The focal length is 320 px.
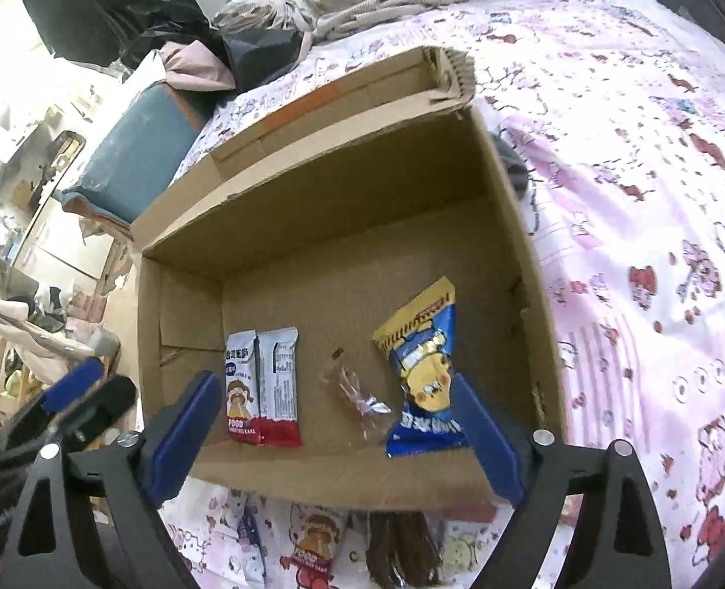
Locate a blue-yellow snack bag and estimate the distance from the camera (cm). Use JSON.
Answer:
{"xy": [425, 367], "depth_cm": 17.9}

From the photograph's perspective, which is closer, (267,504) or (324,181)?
(324,181)

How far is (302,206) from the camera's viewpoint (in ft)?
0.684

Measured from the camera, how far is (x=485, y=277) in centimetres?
21.2

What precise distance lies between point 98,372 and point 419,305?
234 millimetres

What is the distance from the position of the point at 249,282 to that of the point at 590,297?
0.299 metres

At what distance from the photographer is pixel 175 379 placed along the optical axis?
234mm

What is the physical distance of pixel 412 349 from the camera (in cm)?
18.9

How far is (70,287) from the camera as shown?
1596mm

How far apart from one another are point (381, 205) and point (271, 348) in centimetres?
15.0

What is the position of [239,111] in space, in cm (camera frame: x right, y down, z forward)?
(-28.9, -44.7, 62.9)

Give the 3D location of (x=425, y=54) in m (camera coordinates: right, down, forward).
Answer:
(0.069, -0.236, 0.242)

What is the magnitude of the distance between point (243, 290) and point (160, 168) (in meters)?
0.500

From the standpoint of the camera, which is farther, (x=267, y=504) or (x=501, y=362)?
(x=267, y=504)

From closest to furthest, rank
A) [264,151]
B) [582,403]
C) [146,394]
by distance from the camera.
[582,403]
[146,394]
[264,151]

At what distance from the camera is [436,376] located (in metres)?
0.174

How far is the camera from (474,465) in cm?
14.2

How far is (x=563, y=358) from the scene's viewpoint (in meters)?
0.184
